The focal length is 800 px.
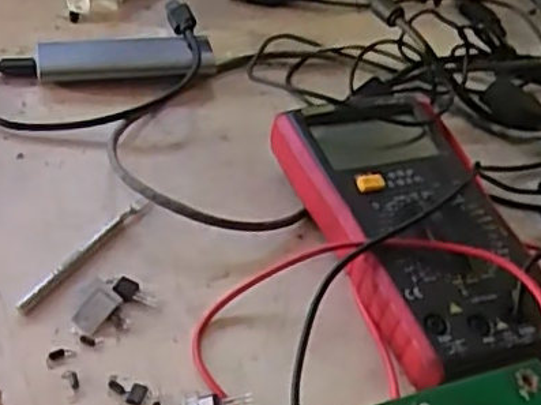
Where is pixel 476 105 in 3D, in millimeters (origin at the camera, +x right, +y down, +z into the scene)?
(120, -57, 490)

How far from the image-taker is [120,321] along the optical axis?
1.097ft

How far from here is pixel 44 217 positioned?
1.231 feet

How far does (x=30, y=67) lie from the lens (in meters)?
0.444

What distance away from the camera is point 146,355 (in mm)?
326

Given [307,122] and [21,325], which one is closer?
[21,325]

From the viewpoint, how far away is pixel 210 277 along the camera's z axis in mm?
364

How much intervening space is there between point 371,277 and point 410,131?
96 millimetres

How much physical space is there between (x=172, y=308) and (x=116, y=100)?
0.461ft

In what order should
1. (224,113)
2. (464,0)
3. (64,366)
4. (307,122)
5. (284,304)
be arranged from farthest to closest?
(464,0)
(224,113)
(307,122)
(284,304)
(64,366)

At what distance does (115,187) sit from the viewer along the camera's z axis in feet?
1.290

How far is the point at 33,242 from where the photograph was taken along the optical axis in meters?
0.359

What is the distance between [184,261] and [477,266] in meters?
0.129

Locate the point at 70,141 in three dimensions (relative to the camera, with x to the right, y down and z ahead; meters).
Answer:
(-0.105, -0.032, 0.411)

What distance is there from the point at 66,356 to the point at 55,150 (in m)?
0.130

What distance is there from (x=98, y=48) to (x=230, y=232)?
0.504ft

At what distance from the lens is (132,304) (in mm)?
342

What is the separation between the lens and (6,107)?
0.421 meters

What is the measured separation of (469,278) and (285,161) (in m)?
0.111

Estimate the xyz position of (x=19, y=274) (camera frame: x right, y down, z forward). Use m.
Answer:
(-0.110, 0.032, 0.340)

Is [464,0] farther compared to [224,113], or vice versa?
[464,0]

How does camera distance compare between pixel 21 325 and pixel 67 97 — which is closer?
pixel 21 325

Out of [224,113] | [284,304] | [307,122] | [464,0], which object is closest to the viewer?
[284,304]
